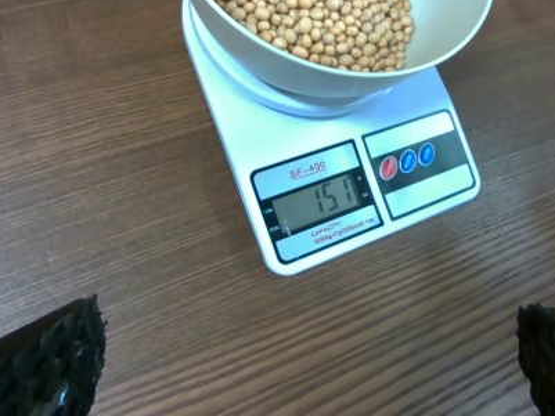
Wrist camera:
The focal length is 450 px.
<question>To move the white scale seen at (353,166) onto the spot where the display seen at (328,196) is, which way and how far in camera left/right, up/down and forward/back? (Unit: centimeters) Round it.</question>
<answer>Left 2 cm, then down 2 cm, then back 1 cm.</answer>
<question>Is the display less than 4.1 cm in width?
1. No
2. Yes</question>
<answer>2.</answer>
